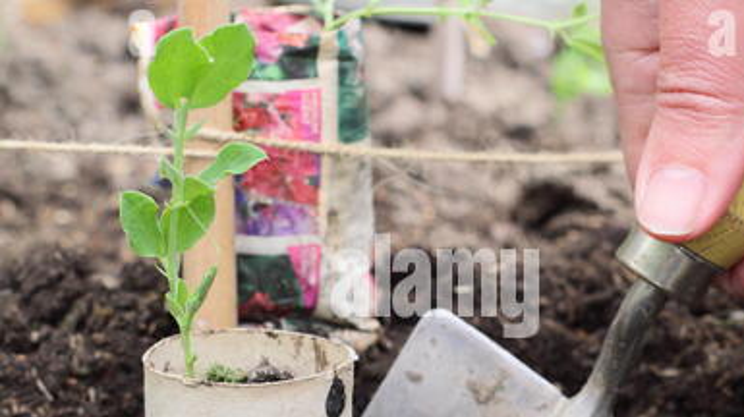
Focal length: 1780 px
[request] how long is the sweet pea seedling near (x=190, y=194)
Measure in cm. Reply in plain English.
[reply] Somewhere around 7.1 cm.
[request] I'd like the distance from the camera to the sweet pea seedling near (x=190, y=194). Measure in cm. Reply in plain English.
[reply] Looks like 36.6 cm.
